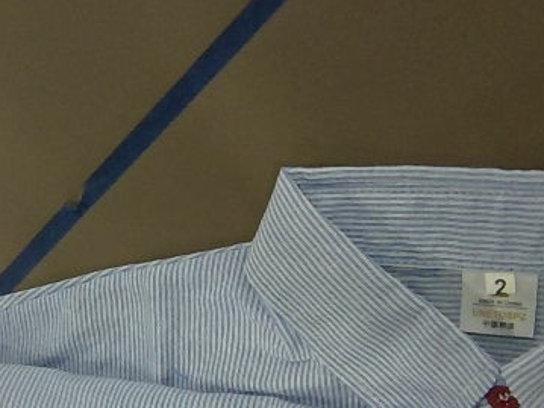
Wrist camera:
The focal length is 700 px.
Question: What's the depth to pixel (499, 105)? In cm, please. No need to be exact.
Answer: 25

Question: Depth of pixel (0, 378) from the viewer? In cm, please. No need to be exact.
Answer: 31

Question: Is the separation between pixel (44, 170) and the camera under 77cm?
Answer: Yes

